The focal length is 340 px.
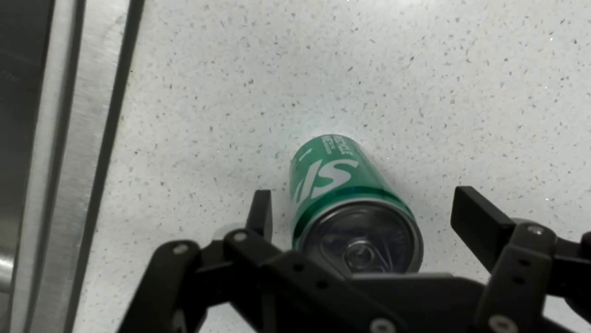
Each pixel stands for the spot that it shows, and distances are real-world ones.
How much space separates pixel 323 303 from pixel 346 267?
0.221 feet

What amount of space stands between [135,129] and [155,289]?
0.16 m

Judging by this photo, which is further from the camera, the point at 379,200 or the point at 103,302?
the point at 103,302

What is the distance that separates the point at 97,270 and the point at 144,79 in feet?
0.50

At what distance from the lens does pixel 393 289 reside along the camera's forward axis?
9.0 centimetres

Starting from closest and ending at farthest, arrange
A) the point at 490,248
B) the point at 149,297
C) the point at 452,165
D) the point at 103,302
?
the point at 149,297 < the point at 490,248 < the point at 452,165 < the point at 103,302

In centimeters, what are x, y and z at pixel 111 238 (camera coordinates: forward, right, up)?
(25.0, -13.9, -5.6)

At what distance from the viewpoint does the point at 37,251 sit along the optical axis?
0.25 metres

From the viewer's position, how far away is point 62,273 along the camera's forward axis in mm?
254

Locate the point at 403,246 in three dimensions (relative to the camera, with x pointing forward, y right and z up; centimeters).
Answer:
(13.7, 4.2, -3.4)

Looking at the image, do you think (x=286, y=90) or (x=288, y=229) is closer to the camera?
(x=286, y=90)

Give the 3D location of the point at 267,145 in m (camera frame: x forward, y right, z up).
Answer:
(0.232, -0.021, 0.012)

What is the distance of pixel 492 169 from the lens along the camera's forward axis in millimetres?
245

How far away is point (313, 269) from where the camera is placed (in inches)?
3.47

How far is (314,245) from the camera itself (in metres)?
0.14

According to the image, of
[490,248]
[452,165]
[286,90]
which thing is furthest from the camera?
[452,165]

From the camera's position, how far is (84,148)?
8.79 inches

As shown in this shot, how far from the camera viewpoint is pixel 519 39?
21.6 centimetres

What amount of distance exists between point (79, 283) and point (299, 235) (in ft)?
0.71

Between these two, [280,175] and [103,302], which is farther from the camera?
[103,302]

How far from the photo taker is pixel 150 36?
0.680 feet

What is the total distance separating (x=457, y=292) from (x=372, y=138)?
0.506ft

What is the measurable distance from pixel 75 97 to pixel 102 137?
2.8cm
